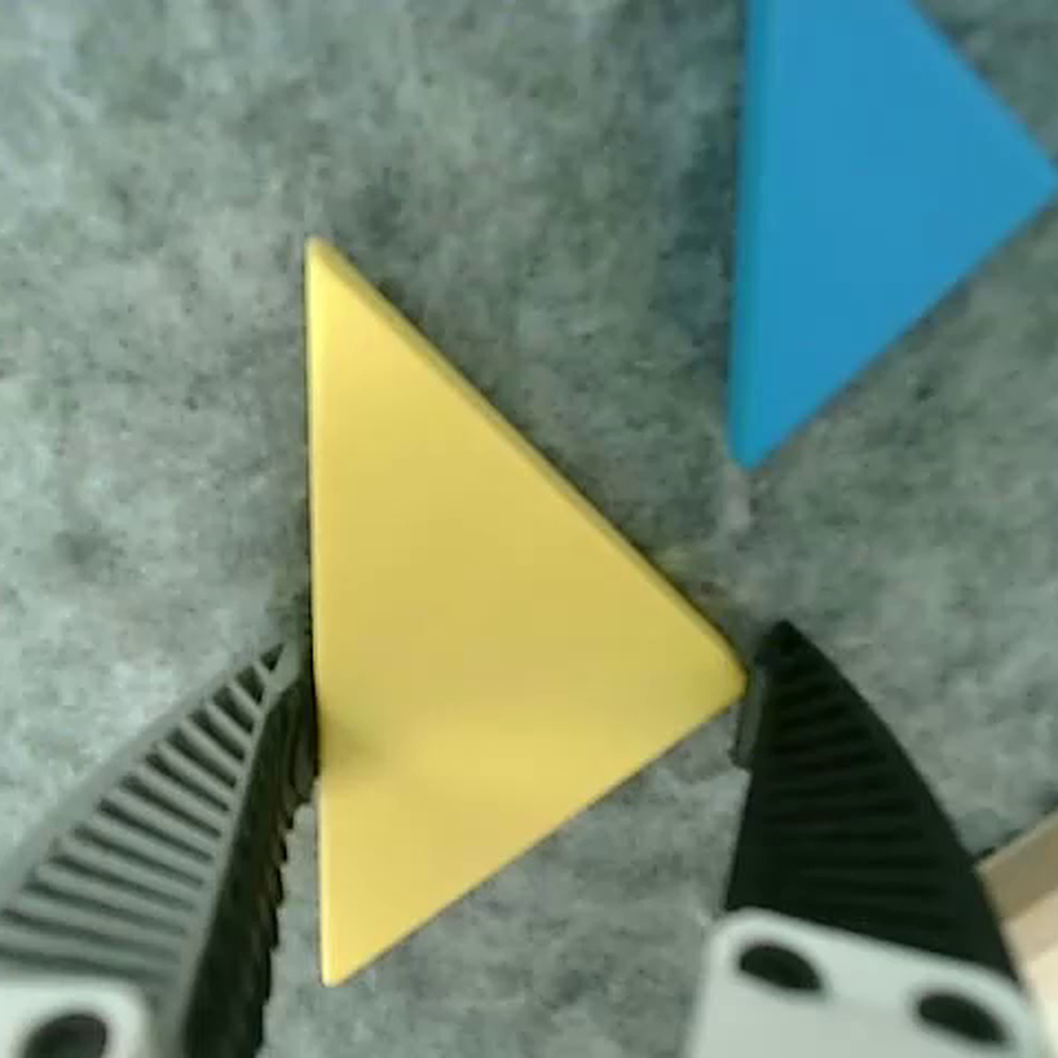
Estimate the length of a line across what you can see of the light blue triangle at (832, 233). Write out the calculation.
Real size ≈ 2.3 cm
Edges: (735, 229), (1004, 241)
Apparent size = sqrt((1004 - 735)^2 + (241 - 229)^2) = 269 px
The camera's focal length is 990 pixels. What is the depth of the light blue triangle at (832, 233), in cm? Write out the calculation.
Distance = focal length * real size / apparent size = 990 * 2.3 / 269 = 8.5 cm
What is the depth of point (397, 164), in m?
0.09
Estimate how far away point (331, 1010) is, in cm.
14.7
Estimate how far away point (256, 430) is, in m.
0.10
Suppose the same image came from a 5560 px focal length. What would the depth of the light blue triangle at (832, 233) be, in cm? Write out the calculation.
Distance = focal length * real size / apparent size = 5560 * 2.3 / 269 = 47.5 cm
